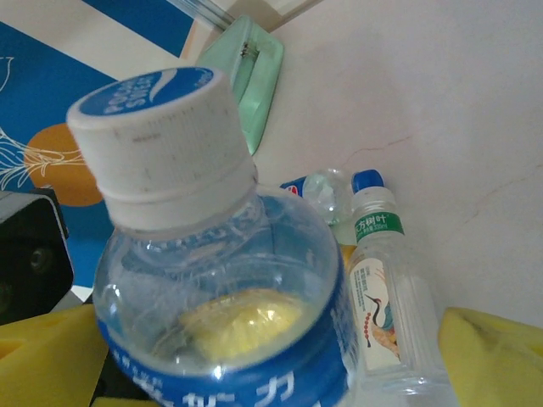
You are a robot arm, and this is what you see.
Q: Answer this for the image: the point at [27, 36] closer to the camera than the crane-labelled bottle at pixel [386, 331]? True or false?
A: False.
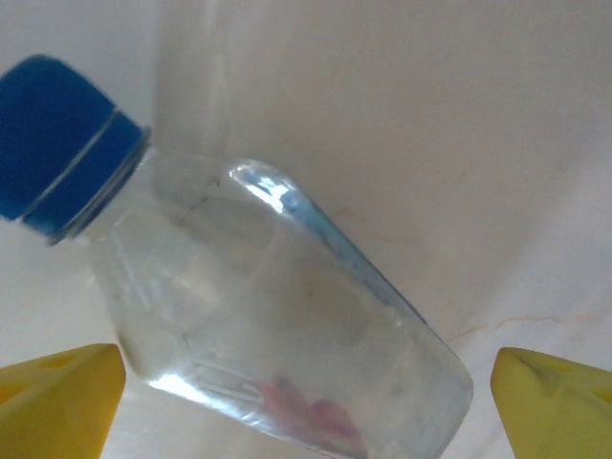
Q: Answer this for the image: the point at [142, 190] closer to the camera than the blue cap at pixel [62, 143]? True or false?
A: False.
